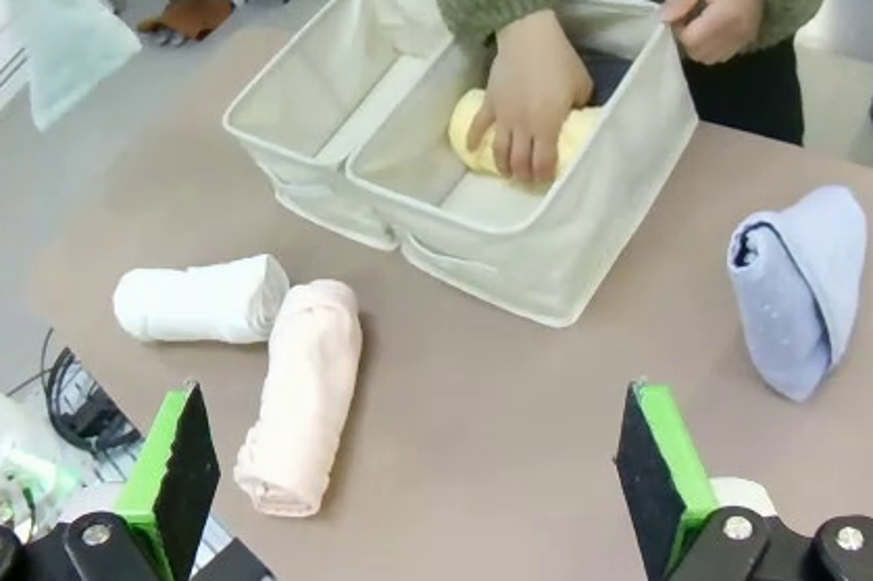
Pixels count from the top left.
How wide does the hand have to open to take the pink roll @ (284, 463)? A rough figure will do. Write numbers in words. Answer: Three inches
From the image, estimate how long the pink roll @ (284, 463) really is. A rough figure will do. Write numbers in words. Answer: Nine inches
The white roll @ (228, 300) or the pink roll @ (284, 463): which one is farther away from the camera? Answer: The white roll
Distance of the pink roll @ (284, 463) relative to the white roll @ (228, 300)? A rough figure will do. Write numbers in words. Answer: Eight inches
